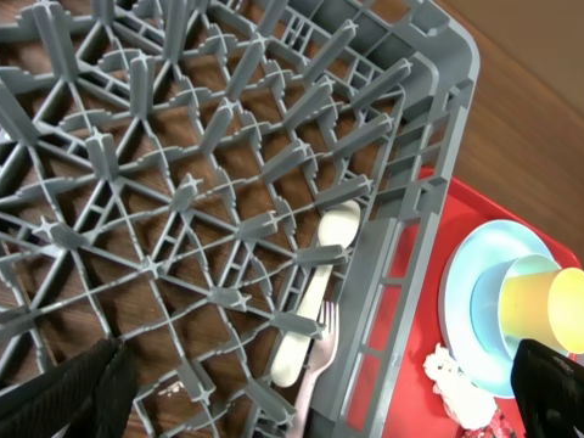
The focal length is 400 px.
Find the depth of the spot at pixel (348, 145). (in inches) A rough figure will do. 14 in
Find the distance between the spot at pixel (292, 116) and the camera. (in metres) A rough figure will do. 0.33 m
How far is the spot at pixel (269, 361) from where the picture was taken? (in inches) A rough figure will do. 12 in
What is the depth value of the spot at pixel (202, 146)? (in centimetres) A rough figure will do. 31 cm
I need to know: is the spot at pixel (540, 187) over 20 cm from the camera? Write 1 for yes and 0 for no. 1
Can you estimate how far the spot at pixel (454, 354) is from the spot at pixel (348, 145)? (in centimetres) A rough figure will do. 23 cm
